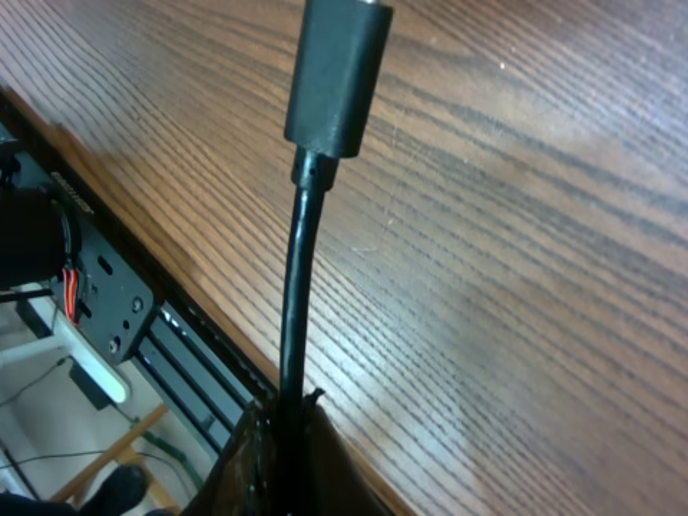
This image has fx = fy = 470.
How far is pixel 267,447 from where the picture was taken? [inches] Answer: 2.8 in, roughly.
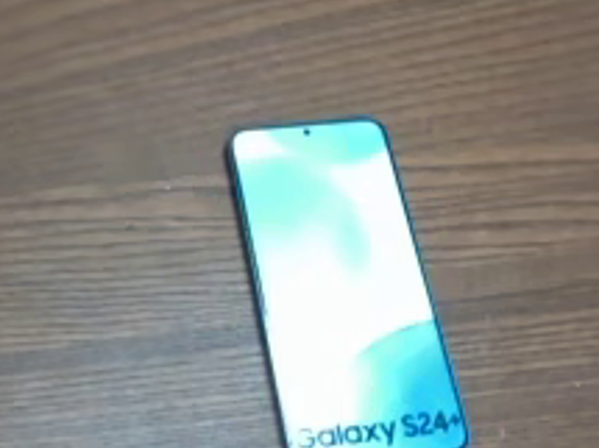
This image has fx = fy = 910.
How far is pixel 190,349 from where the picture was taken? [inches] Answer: 14.9 in, roughly.
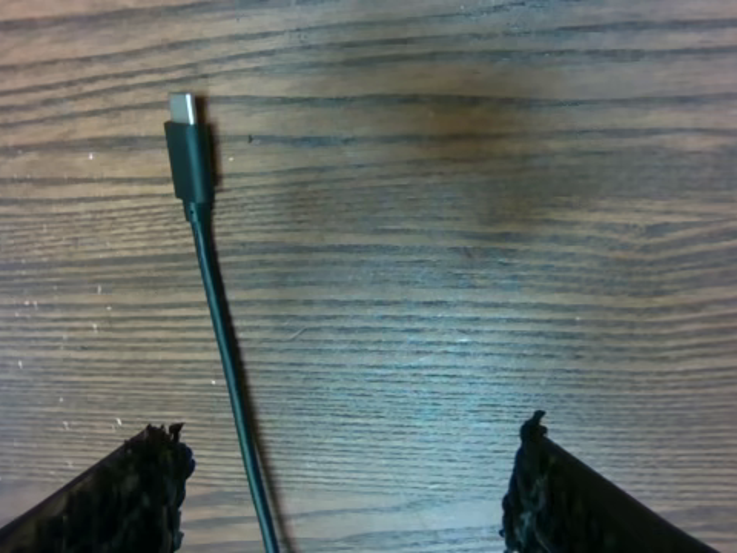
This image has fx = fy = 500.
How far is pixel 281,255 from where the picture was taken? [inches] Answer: 5.5 in, roughly.
